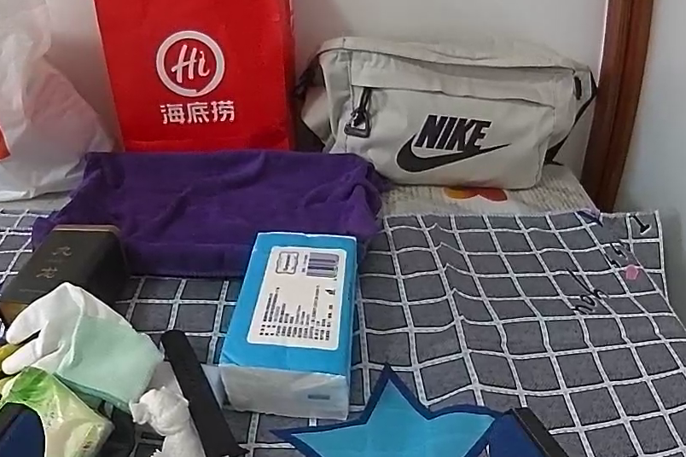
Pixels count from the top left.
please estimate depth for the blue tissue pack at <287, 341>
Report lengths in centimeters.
36.3 centimeters.
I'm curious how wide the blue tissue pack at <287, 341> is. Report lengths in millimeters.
89 millimeters.
